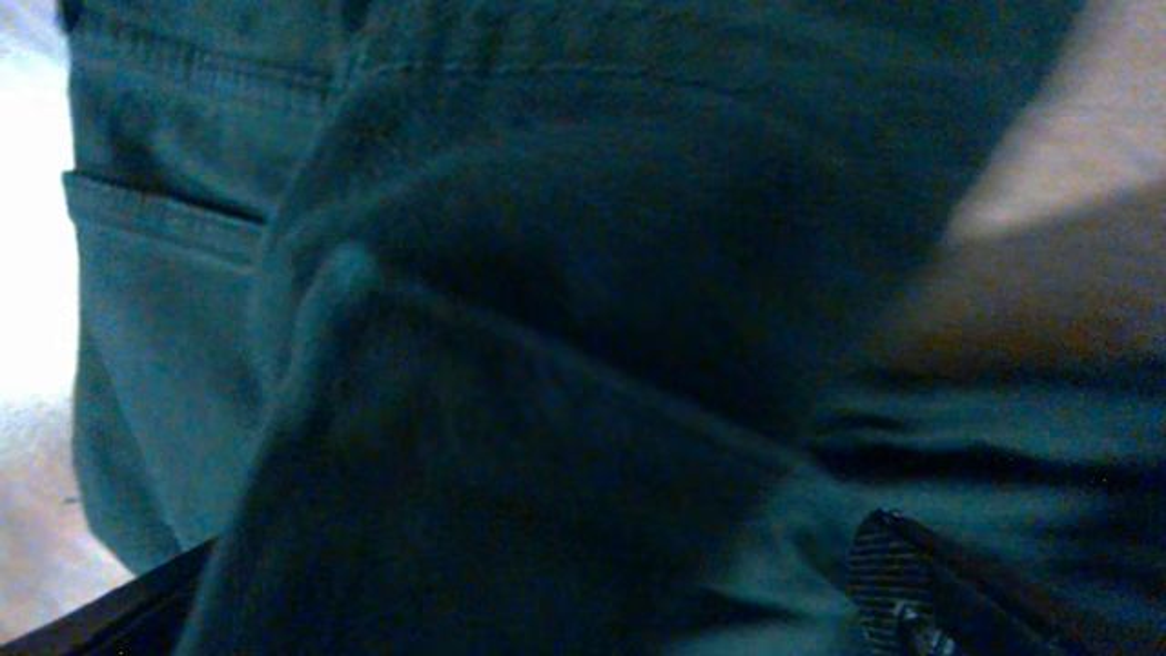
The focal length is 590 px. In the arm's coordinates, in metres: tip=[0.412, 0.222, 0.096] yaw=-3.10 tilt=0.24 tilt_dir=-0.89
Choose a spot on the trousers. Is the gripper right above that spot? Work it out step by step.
Trousers: at (545, 274)
Spot straight below the gripper: (623, 369)
Gap right in the image ≈ -0.024 m
Gap up in the image ≈ 0.030 m
Image right, in the arm's axes = (cos(yaw), sin(yaw)) = (cos(-3.10), sin(-3.10)) = (-0.999, -0.042)
Image up, in the arm's axes = (-sin(yaw), cos(yaw)) = (0.042, -0.999)
Move = gap right * image right + gap up * image up = -0.024 * (-0.999, -0.042) + 0.030 * (0.042, -0.999) = (0.025, -0.029) m
New position = tip + move = (0.412, 0.222) + (0.025, -0.029) = (0.437, 0.193) m
Length of the move = sqrt(0.025^2 + (-0.029)^2) = 0.038 m
Lined up (within 0.02 m)? 0.038 >= 0.02, so no
